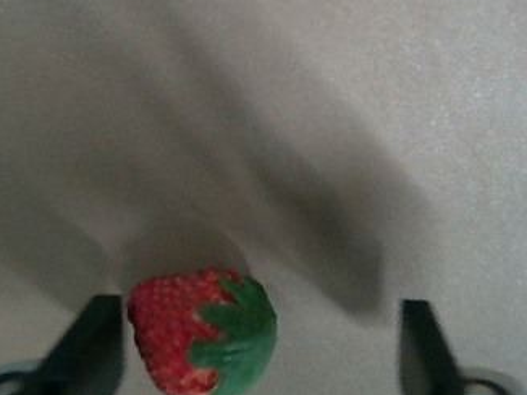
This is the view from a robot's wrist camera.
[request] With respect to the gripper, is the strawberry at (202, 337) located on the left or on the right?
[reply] left
